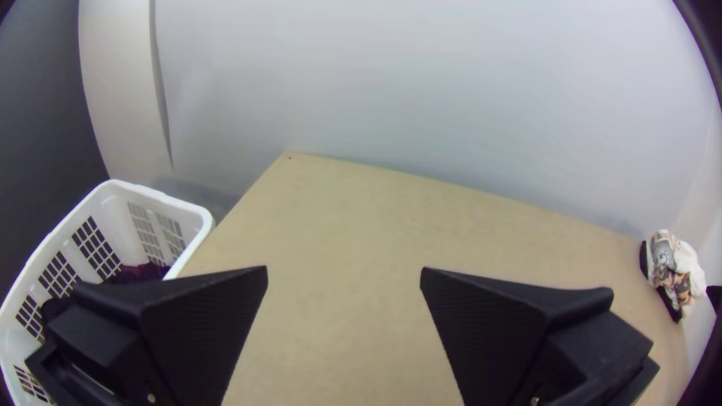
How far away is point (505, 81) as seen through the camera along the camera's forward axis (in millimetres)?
372

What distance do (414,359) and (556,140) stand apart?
0.519 metres

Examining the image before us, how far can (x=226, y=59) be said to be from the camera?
43.8cm

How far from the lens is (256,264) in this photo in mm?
313

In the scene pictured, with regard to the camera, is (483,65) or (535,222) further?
(535,222)

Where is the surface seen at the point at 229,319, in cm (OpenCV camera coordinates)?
(-3.7, 3.6, 7.3)

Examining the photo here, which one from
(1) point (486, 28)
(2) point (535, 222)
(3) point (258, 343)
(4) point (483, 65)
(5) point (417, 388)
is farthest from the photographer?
(2) point (535, 222)

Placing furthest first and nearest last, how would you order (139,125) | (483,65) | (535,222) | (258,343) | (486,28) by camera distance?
1. (139,125)
2. (535,222)
3. (483,65)
4. (486,28)
5. (258,343)

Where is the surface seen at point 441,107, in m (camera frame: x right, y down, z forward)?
(0.184, -0.189, 0.436)

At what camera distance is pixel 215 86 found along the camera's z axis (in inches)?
18.92

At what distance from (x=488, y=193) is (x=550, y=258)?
0.639 feet

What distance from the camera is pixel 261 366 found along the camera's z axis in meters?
0.213

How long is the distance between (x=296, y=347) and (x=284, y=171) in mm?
340

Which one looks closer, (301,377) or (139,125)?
(301,377)

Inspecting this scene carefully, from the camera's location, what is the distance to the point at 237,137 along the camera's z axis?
1.810ft

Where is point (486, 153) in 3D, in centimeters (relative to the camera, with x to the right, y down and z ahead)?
(29.5, -11.1, 46.5)

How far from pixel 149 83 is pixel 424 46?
67.8 centimetres

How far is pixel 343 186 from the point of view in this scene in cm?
46.1

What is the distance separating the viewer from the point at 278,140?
0.538 metres

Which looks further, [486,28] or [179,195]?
[179,195]

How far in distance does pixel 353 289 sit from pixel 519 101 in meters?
0.456

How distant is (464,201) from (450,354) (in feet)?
1.394

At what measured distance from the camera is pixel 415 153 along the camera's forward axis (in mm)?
500
